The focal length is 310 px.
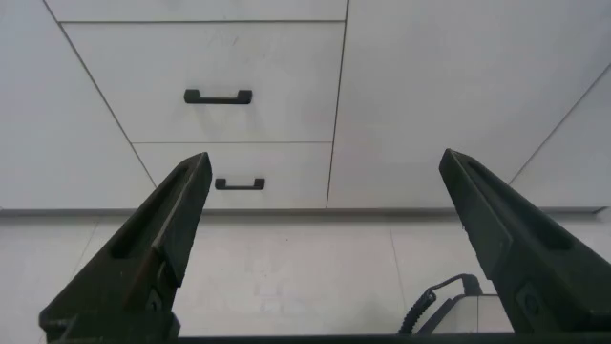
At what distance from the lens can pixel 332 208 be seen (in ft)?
2.516

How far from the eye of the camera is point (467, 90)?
19.38 inches

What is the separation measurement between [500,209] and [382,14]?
37.9 centimetres

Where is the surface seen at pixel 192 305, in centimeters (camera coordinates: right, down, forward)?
(-25.4, 28.7, 69.6)

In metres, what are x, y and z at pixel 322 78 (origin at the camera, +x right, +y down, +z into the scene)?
(0.025, -0.148, 0.472)

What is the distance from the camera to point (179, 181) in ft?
0.347

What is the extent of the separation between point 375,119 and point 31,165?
66.4 cm

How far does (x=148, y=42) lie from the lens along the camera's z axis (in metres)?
0.425

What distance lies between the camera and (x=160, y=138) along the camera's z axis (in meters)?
0.561

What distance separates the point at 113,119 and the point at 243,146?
0.224 meters

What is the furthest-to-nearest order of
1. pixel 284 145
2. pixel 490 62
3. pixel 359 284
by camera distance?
1. pixel 359 284
2. pixel 284 145
3. pixel 490 62

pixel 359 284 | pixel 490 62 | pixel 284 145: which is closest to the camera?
pixel 490 62

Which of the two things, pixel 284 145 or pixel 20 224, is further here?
pixel 20 224

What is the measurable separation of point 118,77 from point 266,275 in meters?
0.512

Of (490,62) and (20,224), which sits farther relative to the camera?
(20,224)

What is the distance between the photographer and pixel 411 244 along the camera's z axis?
80.8cm

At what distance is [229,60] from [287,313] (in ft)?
1.773

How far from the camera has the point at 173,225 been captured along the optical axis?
0.291ft

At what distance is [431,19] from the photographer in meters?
0.404

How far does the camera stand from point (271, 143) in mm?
577

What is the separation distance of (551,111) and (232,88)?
53.4cm

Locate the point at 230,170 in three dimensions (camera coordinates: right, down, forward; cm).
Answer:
(-15.2, -1.3, 63.3)

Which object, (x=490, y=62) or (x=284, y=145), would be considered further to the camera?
(x=284, y=145)
